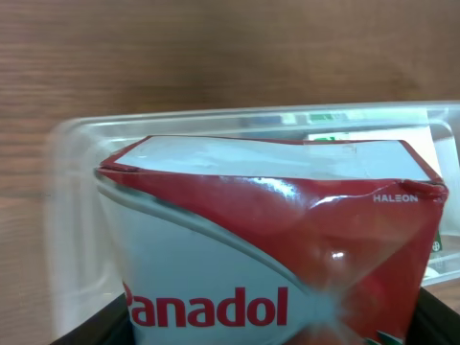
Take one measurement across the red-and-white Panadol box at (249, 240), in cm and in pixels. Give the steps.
True span ≈ 6.3 cm
Opposite edges: (113, 240), (432, 240)
Apparent span = 432 - 113 = 319 px
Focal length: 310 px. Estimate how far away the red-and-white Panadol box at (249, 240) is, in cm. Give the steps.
Depth = focal length * true span / apparent span = 310 * 6.3 / 319 = 6.1 cm
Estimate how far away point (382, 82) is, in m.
0.348
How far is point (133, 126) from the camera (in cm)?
18.9
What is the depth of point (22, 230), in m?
0.247
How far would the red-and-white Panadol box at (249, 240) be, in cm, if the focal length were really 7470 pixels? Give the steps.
Depth = focal length * true span / apparent span = 7470 * 6.3 / 319 = 147.5 cm
